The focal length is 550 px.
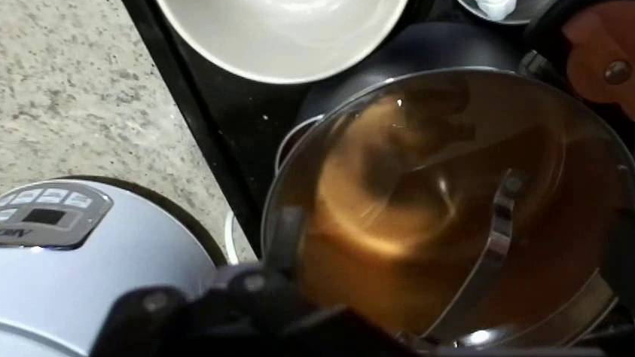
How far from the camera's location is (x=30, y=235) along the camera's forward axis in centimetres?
43.3

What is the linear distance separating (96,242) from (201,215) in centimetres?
12.4

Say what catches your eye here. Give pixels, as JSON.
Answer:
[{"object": "metal strap handle", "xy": [495, 239]}]

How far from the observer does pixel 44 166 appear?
54.3cm

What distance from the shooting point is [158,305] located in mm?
108

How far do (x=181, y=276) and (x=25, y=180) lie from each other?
192 millimetres

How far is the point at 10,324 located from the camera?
36.5cm

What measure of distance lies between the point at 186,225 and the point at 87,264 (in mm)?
141

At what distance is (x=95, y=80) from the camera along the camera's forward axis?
49.6cm

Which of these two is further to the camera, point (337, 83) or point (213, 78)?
point (213, 78)

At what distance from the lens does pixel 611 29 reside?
0.25 m

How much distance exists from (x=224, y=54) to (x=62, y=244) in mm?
205

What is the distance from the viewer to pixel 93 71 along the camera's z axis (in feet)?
1.62

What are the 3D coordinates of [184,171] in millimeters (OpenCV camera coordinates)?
(-125, -7, 533)

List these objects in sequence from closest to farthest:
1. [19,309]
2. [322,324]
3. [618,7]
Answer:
[322,324], [618,7], [19,309]

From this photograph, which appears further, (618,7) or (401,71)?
(401,71)

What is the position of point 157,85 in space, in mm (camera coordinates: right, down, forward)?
(-140, -82, 493)

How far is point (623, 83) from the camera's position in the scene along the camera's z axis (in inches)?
10.06
